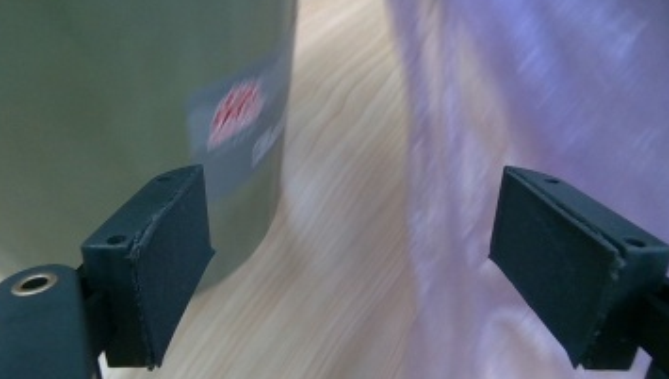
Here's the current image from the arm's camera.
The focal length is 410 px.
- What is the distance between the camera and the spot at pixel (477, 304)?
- 8.5 inches
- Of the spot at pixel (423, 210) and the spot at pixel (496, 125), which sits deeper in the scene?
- the spot at pixel (496, 125)
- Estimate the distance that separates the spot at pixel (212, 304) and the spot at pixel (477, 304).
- 5.4 inches
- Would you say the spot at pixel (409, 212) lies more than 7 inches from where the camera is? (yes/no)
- yes
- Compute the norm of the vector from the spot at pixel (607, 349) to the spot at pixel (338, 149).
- 8.8 inches
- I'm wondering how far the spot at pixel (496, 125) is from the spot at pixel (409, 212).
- 4.6 inches
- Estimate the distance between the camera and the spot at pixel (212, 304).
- 8.0 inches
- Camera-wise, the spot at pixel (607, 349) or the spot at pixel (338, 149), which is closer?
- the spot at pixel (607, 349)
